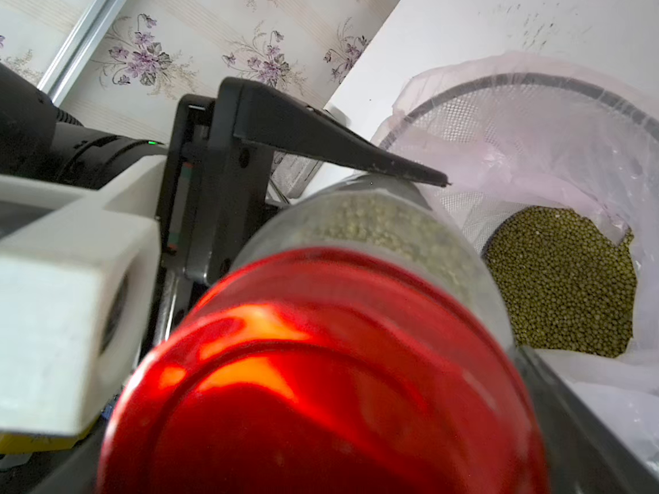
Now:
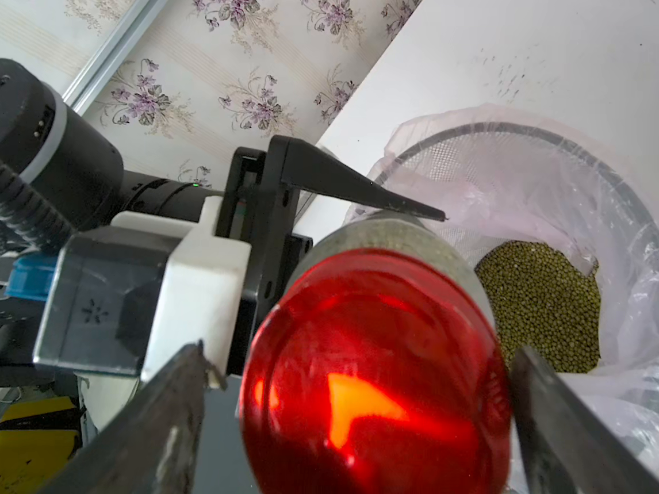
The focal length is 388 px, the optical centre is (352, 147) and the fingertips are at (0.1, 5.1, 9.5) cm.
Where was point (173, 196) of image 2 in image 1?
[119, 156]
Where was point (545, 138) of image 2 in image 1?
[581, 91]
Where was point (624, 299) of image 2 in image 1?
out of view
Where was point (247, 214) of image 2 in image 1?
[194, 178]
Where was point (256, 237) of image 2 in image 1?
[204, 206]
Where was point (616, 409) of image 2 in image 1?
[657, 410]
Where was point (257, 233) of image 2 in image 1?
[205, 201]
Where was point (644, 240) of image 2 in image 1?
out of view
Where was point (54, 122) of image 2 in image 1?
out of view
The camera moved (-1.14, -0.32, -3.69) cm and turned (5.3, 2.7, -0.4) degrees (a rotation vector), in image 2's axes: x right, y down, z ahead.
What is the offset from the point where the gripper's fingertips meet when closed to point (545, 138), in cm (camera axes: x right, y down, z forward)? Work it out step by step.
Same point in image 1: (581, 91)
Lens distortion: small, but non-square pixels can throw off triangulation
Depth by eye ≈ 28.3 cm
Right of the camera = (x − centre x) × depth / focal length = (545 − 352) × 28.3 / 388 = 14.1 cm
Down from the camera = (y − centre y) × depth / focal length = (138 − 147) × 28.3 / 388 = -0.7 cm
Offset = (right, down, depth) − fingertips = (14.1, -0.7, 28.3) − (0.1, 5.1, 9.5) = (14.0, -5.8, 18.8) cm
Would closing now pinch that exact spot? no
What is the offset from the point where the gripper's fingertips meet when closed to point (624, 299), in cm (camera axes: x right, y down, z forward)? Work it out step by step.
Same point in image 1: out of view, so can't triangulate
Depth by eye ≈ 24.0 cm
Right of the camera ≈ 16.9 cm
Down from the camera ≈ 8.8 cm
Offset = (right, down, depth) − fingertips = (16.9, 8.8, 24.0) − (0.1, 5.1, 9.5) = (16.8, 3.7, 14.5) cm
Would closing now pinch that exact spot? no
